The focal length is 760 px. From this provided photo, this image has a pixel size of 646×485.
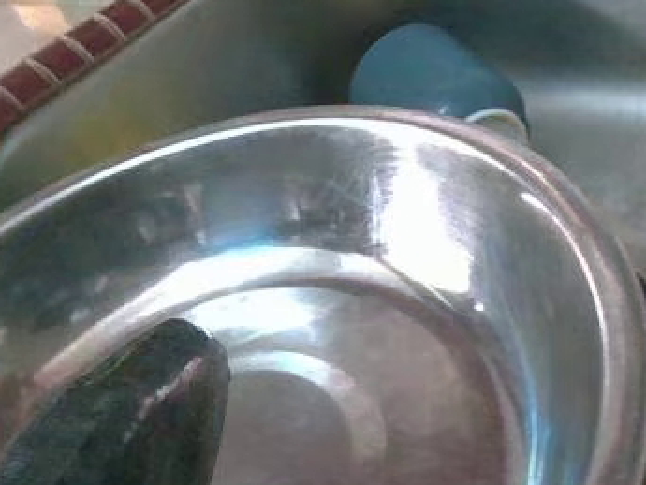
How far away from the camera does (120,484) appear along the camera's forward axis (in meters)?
0.070

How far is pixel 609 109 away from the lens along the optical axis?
438mm

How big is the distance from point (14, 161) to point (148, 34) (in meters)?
0.092

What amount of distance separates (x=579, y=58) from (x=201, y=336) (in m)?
0.401

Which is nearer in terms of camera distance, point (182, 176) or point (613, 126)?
point (182, 176)

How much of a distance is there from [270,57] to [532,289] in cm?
32.7

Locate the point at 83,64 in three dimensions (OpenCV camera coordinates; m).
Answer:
(-0.102, -0.076, 0.352)

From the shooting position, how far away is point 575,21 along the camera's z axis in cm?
43.2

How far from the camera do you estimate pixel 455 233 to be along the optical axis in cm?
14.4

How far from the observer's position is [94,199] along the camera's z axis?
17.3 cm

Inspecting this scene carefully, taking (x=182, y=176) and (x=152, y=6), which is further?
(x=152, y=6)

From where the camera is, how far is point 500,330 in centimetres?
13.2

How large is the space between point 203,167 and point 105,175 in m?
0.021

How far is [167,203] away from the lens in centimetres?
17.3

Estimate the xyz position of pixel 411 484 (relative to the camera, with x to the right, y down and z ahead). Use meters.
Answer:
(0.015, 0.042, 0.127)

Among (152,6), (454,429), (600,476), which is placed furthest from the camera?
(152,6)

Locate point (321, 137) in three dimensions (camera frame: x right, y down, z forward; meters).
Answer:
(0.000, -0.021, 0.158)

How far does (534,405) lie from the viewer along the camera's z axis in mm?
118

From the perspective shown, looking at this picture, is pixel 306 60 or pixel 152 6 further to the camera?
pixel 306 60

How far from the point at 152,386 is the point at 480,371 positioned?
70mm

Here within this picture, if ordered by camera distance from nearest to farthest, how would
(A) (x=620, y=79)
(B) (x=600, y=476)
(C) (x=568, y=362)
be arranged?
1. (B) (x=600, y=476)
2. (C) (x=568, y=362)
3. (A) (x=620, y=79)

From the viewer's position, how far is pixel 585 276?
0.107 m

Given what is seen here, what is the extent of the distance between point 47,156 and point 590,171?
0.278 m
